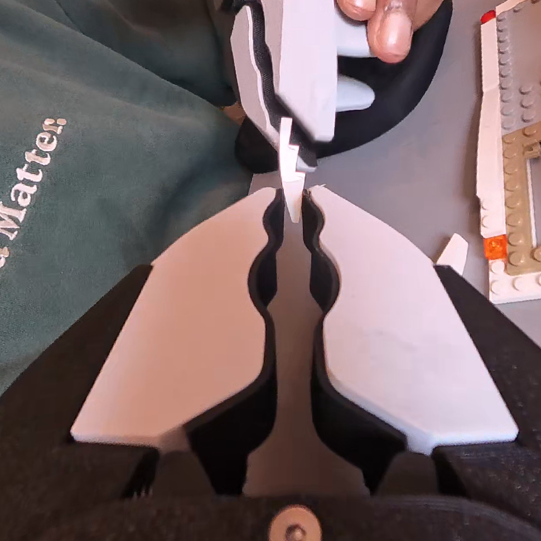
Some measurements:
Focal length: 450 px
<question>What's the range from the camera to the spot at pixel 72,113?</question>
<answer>About 28.3cm.</answer>
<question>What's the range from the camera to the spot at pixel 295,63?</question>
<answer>About 13.3cm.</answer>
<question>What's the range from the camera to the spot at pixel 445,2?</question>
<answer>About 24.5cm.</answer>
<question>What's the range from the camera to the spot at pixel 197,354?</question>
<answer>About 7.8cm.</answer>
